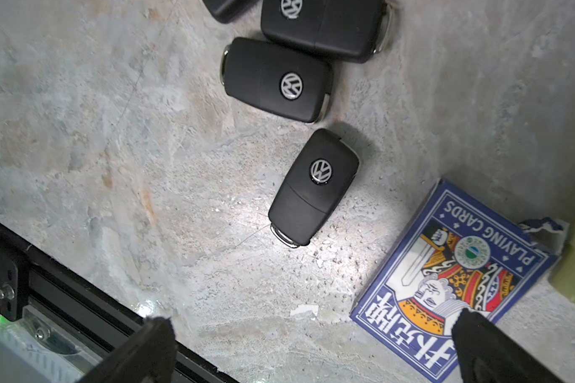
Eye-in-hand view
To look directly at the box at [462, 261], should a person sharing the camera's viewpoint turn right or left?
[a] right
[b] left
a
To back away from the box at [462, 261], should the gripper move toward the left or right side of the image?
[a] right
[b] left
b
